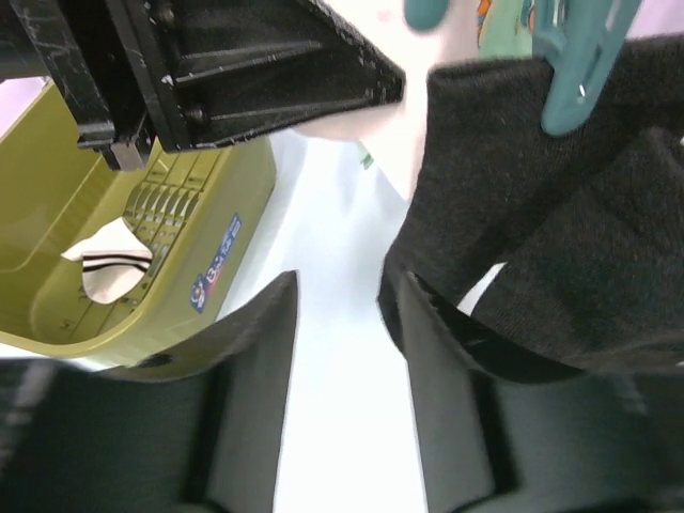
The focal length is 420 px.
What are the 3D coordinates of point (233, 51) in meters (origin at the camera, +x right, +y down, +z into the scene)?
(-0.035, -0.061, 0.136)

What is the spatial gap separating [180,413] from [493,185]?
4.83 inches

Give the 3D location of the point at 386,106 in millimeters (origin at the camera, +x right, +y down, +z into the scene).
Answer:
(17, -52, 163)

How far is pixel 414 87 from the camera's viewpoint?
0.528 ft

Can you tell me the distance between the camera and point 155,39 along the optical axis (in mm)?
121

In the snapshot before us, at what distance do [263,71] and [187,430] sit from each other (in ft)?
0.395

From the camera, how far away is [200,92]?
0.143 m

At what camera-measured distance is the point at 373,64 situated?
149 mm

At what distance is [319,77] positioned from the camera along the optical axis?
148 millimetres

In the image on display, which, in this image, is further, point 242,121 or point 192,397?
point 242,121

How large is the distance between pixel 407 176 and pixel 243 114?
0.248ft

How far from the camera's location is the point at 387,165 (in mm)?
182

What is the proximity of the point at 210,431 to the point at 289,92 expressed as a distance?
11.9 centimetres

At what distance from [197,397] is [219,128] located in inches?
4.49

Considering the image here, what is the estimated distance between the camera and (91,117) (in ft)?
0.406

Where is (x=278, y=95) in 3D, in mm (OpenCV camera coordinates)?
(-23, -51, 149)

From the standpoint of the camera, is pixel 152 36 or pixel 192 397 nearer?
pixel 192 397

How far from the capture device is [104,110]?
12.3cm

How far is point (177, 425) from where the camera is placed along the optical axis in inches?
2.14
